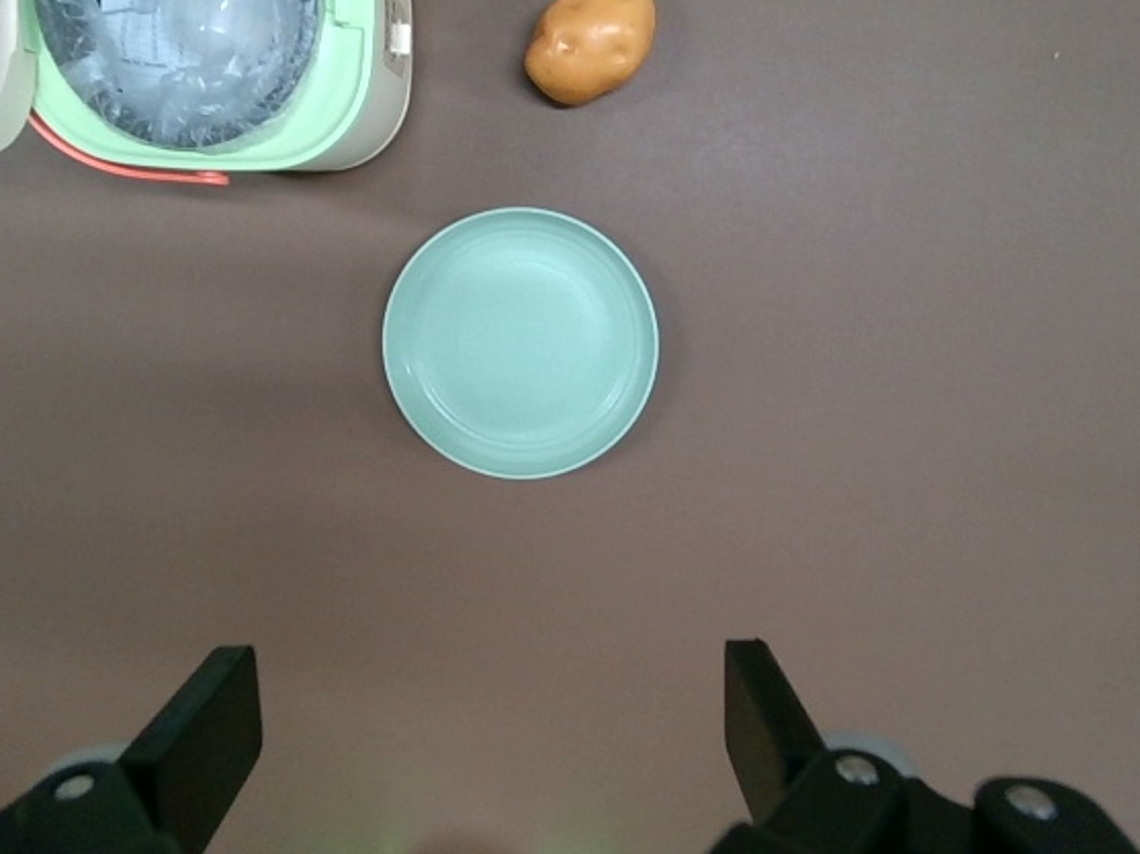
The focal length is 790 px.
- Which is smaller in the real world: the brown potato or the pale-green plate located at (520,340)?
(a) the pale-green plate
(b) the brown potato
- b
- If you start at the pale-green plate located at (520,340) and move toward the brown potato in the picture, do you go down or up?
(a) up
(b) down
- a
